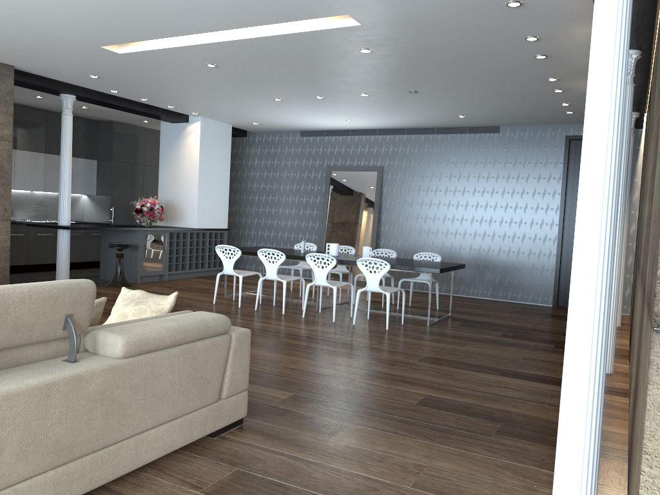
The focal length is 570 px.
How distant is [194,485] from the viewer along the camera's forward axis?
2.67 metres

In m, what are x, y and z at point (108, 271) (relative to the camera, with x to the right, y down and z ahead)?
(-3.80, 0.40, 9.82)

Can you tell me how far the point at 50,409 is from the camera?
7.43ft

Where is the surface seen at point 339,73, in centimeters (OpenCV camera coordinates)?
(12, -208, 683)

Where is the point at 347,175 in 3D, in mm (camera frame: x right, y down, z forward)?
(345, -1400, 11134)

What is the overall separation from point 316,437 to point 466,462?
33.5 inches

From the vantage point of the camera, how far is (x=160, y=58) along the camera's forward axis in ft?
21.5

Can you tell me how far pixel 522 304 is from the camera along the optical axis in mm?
9509

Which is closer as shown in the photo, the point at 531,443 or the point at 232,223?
the point at 531,443

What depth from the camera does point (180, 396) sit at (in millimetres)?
2934

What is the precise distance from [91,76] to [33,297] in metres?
6.19

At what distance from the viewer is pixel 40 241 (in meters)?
10.3

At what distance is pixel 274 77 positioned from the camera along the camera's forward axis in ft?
23.6

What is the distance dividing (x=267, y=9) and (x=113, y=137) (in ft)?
25.6

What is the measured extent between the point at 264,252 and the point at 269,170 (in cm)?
488

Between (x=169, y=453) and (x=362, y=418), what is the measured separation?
1.25 metres

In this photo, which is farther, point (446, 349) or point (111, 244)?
point (111, 244)

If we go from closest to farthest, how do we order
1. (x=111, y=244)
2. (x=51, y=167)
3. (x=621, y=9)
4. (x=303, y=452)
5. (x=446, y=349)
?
1. (x=621, y=9)
2. (x=303, y=452)
3. (x=446, y=349)
4. (x=111, y=244)
5. (x=51, y=167)

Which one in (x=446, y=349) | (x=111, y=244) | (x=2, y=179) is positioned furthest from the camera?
(x=111, y=244)

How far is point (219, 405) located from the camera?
3.23m

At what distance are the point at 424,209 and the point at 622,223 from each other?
5414mm

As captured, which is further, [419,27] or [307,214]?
[307,214]

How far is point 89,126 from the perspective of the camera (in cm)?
1156
